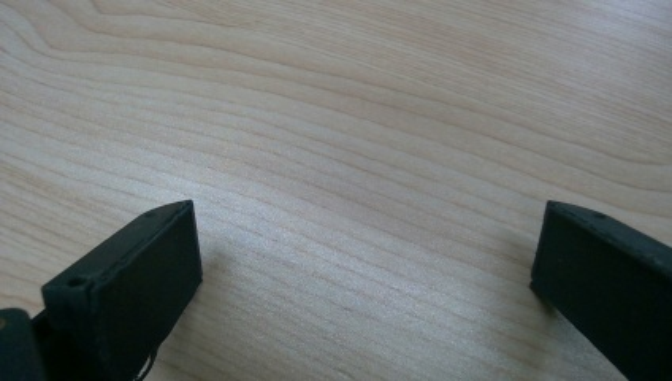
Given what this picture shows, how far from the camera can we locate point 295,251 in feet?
0.331

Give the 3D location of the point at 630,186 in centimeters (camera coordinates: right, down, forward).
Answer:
(9.4, -0.2, 10.9)

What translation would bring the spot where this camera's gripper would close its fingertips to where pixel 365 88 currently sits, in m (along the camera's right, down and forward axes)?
(0.002, -0.046, 0.015)

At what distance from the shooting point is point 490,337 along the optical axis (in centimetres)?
9.0

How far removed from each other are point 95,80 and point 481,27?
154 mm

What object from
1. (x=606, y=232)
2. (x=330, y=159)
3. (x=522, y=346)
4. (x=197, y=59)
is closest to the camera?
(x=606, y=232)

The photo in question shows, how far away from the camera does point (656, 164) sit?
0.369 feet

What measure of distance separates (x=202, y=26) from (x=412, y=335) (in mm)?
141

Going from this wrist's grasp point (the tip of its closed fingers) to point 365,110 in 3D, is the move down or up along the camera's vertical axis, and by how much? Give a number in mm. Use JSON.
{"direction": "up", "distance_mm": 37}

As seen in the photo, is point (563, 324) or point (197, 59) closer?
point (563, 324)

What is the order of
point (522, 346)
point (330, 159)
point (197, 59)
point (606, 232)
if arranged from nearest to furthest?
point (606, 232)
point (522, 346)
point (330, 159)
point (197, 59)

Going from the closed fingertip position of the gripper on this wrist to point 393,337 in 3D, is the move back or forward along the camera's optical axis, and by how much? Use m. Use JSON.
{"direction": "back", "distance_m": 0.022}

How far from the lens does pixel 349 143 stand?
4.59 inches

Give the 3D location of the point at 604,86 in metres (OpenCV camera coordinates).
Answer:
(0.101, -0.039, 0.127)

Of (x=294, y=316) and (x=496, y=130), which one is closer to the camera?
(x=294, y=316)

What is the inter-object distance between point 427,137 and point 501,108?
0.031m

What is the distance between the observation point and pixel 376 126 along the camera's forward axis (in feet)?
0.393

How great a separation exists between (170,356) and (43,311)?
0.143 feet

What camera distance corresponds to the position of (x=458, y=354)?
0.089 metres

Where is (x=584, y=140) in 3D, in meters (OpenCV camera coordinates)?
(0.085, -0.017, 0.117)

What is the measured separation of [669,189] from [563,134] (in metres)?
0.035

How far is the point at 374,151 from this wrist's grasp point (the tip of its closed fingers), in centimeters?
2.2

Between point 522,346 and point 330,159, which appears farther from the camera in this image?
point 330,159

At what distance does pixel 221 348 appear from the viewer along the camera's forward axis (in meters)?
0.090

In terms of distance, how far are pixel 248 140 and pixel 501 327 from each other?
95 millimetres

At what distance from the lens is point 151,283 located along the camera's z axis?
2.53 inches

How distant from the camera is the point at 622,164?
112 mm
